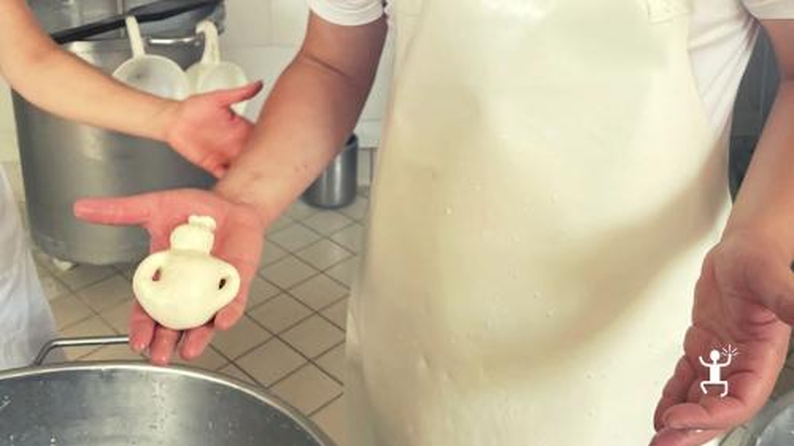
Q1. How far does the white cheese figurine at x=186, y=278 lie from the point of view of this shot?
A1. 1.31 m, roughly.

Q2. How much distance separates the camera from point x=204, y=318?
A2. About 1.31 m from the camera.

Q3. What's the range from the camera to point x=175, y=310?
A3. Point x=175, y=310 sits about 1.30 m away.

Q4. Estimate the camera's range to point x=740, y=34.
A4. About 1.29 m.

